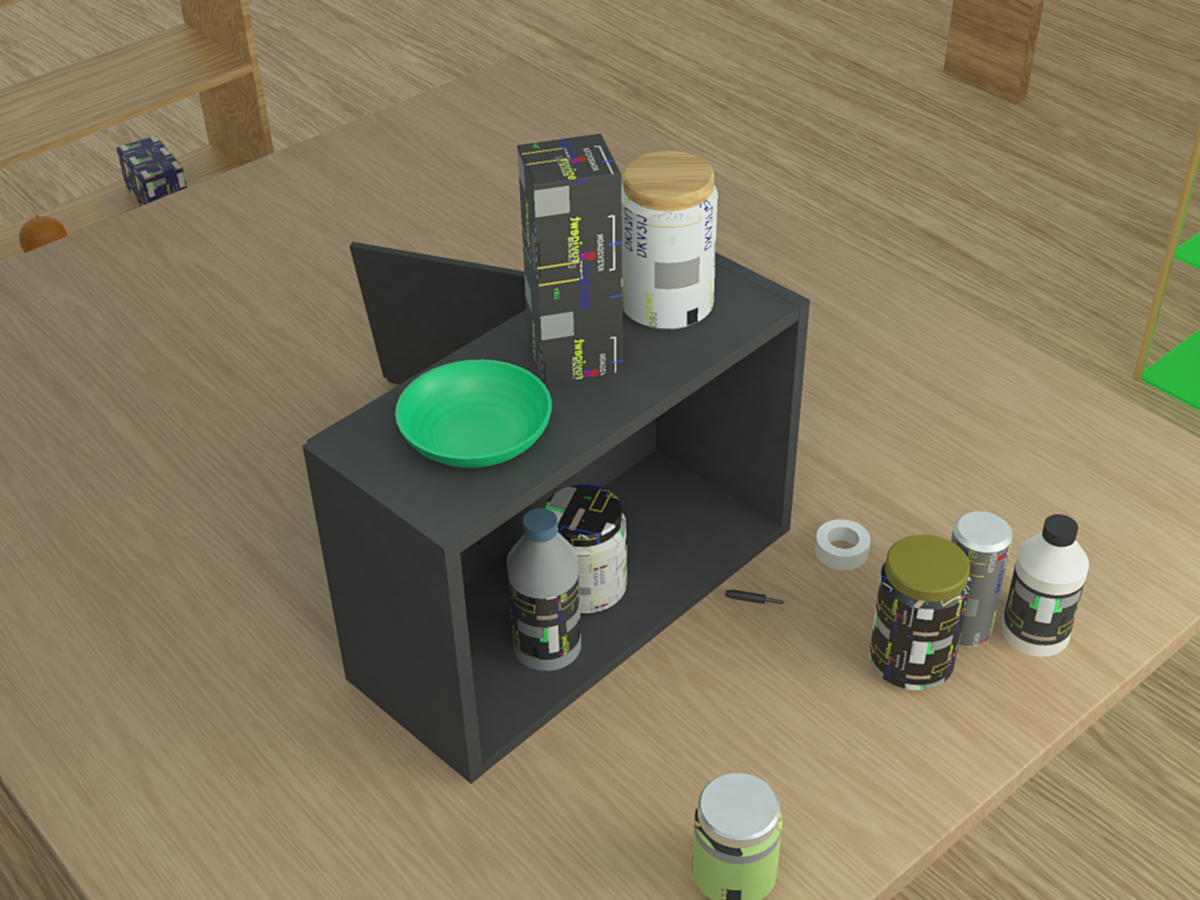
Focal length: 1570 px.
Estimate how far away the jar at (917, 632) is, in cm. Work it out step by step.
Physical size ≈ 14.7 cm
Edges: (909, 689), (931, 535)
Size in the image = √((931 - 909)² + (689 - 535)²) = 156 px
Distance from the camera = focal length · physical size / size in the image = 1570 · 14.7 / 156 = 147.9 cm
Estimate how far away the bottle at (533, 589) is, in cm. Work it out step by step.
Physical size ≈ 6.3 cm
Edges: (509, 591), (578, 587)
Size in the image = √((578 - 509)² + (591 - 587)²) = 69 px
Distance from the camera = focal length · physical size / size in the image = 1570 · 6.3 / 69 = 143.3 cm
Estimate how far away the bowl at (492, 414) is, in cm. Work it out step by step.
Physical size ≈ 12.4 cm
Edges: (396, 414), (549, 414)
Size in the image = 549 - 396 = 153 px
Distance from the camera = focal length · physical size / size in the image = 1570 · 12.4 / 153 = 127.2 cm
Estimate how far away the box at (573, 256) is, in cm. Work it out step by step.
Physical size ≈ 20.6 cm
Edges: (567, 138), (581, 377)
Size in the image = √((581 - 567)² + (377 - 138)²) = 239 px
Distance from the camera = focal length · physical size / size in the image = 1570 · 20.6 / 239 = 135.3 cm
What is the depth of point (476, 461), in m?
1.223
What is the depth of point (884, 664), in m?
1.443
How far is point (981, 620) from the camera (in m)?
1.463
